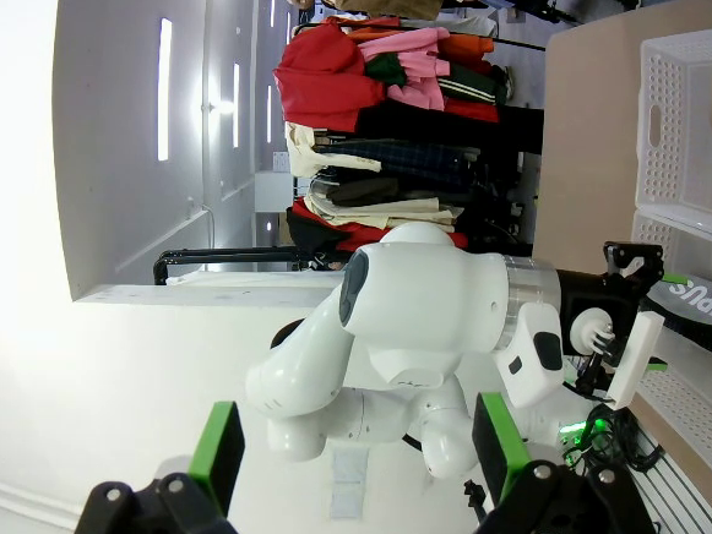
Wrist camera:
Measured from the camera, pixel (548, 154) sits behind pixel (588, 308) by 0.5 m.
